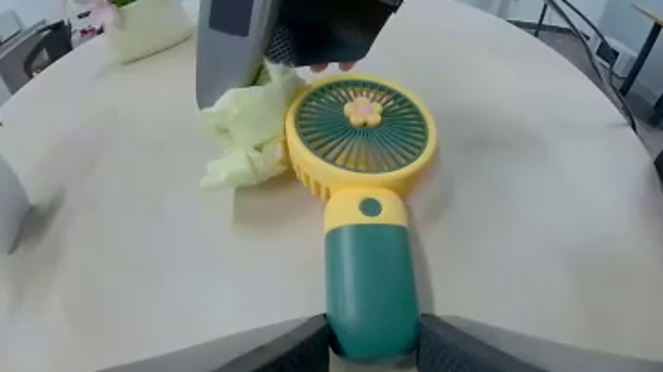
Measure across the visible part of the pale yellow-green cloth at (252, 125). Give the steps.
Real span: about 5.0 cm
Opposite edges: (251, 87), (254, 184)
Span in pixels = sqrt((254 - 251)^2 + (184 - 87)^2) = 97 px
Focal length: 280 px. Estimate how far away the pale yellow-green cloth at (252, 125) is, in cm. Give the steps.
Depth = focal length * real span / span in pixels = 280 * 5.0 / 97 = 14.4 cm
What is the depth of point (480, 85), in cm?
25.4
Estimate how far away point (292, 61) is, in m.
0.153
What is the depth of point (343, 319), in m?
0.107
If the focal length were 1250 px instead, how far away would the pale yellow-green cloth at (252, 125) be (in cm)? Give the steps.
Depth = focal length * real span / span in pixels = 1250 * 5.0 / 97 = 64.4 cm
